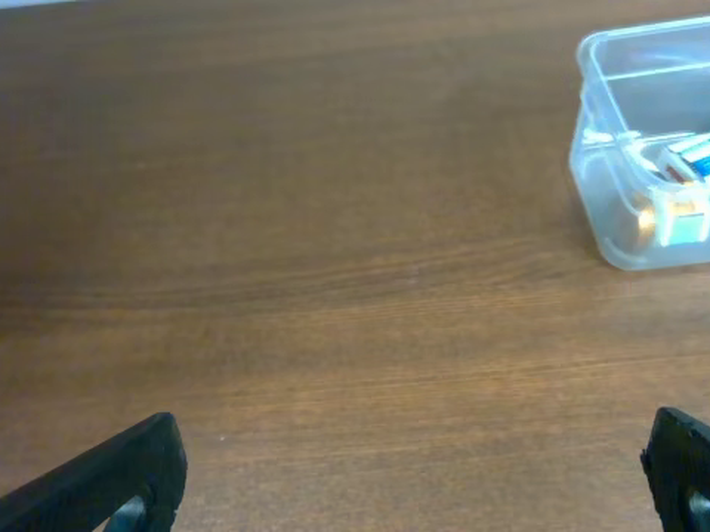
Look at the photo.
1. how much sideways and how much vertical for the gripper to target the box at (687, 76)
19 centimeters to the right / 5 centimeters up
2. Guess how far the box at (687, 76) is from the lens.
33 centimeters
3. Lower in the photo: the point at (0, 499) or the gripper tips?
the point at (0, 499)
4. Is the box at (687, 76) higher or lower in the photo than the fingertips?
higher
